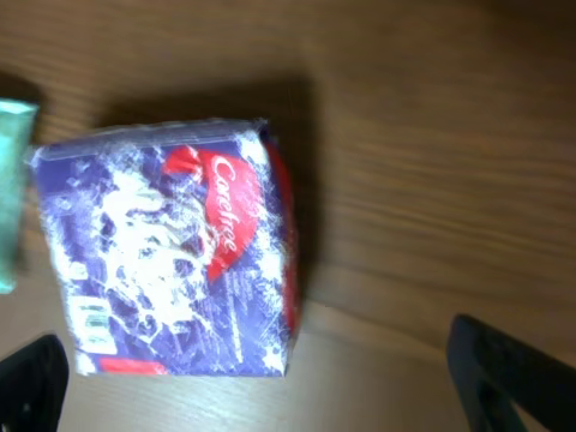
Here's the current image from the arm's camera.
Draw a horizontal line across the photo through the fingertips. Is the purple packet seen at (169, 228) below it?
no

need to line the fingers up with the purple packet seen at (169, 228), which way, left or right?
left

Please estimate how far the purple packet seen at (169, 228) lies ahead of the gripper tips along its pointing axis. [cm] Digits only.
8.7

